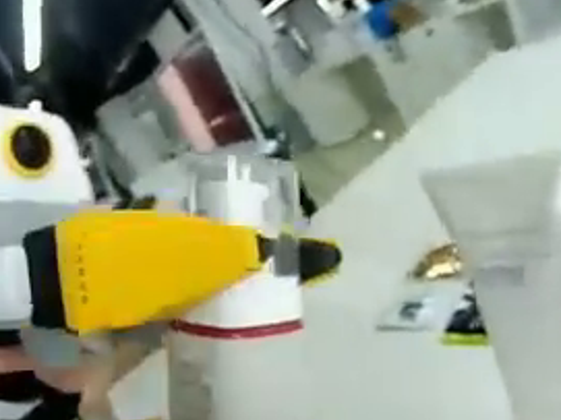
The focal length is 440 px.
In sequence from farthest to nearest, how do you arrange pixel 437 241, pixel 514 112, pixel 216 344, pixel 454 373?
pixel 514 112 → pixel 437 241 → pixel 454 373 → pixel 216 344

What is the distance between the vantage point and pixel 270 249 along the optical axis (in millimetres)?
92

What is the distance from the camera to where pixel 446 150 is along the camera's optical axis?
682mm

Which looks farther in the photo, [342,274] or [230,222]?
[342,274]

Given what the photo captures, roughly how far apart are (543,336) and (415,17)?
296.9 cm

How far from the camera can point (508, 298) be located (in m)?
0.161

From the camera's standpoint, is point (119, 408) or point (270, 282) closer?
point (270, 282)

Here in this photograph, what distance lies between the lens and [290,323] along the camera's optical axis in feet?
0.308

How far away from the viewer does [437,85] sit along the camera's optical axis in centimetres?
264.6

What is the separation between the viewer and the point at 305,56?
12.880ft

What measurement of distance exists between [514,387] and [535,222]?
0.322 ft

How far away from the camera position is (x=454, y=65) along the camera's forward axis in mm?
2456

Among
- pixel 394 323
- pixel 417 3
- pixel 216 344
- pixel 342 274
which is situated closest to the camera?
pixel 216 344

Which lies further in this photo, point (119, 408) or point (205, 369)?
point (119, 408)

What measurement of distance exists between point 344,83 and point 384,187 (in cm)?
316.4

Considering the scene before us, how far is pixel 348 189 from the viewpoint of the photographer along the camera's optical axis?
0.767 m

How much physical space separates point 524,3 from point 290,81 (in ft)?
9.004

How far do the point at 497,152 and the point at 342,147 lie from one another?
10.795 feet

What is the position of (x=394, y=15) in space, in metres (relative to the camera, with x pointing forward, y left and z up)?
(2.750, -0.806, 1.339)

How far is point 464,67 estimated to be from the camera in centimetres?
241.9

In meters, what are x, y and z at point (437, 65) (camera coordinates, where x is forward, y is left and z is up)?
(2.555, -1.010, 0.917)

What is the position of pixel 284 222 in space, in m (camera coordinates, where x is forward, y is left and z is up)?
(0.095, -0.001, -0.003)

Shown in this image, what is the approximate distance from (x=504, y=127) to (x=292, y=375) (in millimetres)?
661
